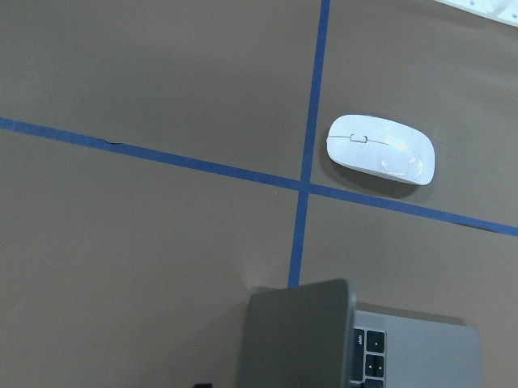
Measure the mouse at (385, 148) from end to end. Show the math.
Physical span ≈ 11.0 cm
Opposite edges: (329, 133), (434, 161)
Span in the image = √((434 − 329)² + (161 − 133)²) = 109 px
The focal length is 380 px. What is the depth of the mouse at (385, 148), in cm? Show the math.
Depth = focal length × physical span ÷ span in the image = 380 × 11.0 ÷ 109 = 38.3 cm
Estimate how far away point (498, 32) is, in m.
0.456
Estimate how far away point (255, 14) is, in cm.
39.7
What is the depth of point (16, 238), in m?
0.294
